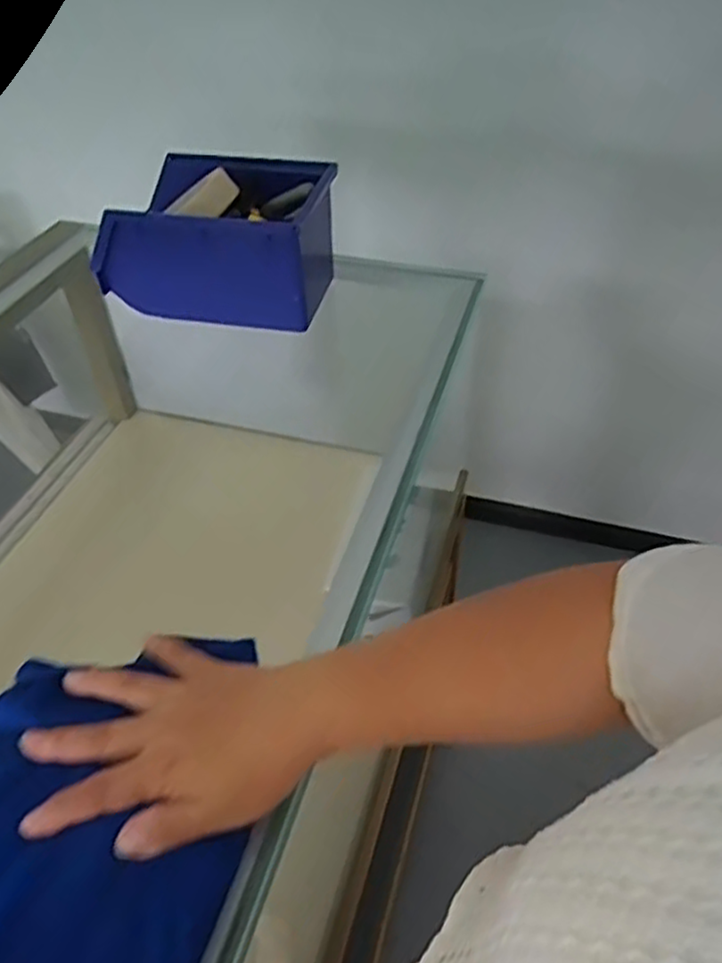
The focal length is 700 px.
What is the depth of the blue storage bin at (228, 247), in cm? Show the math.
Edges: (92, 251), (333, 251)
Actual span ≈ 24.1 cm
Span in the image = 333 - 92 = 241 px
Depth = focal length * actual span / span in the image = 700 * 24.1 / 241 = 70.0 cm
